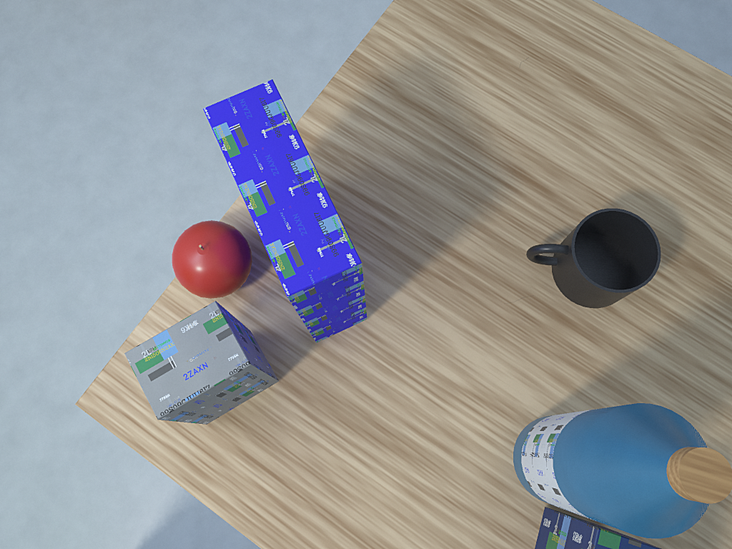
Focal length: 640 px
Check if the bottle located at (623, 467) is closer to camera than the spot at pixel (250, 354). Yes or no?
Yes
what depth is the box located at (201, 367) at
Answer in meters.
It's roughly 0.531 m from the lens.
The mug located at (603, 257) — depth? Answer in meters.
0.705 m from the camera.
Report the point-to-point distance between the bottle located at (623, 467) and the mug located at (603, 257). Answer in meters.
Roughly 0.349 m.
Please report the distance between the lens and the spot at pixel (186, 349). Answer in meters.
Roughly 0.535 m.
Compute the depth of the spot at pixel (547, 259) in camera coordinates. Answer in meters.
About 0.686 m from the camera.
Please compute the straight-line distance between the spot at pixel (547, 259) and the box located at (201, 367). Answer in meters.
Straight line: 0.379 m.
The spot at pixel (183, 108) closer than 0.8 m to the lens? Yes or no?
No
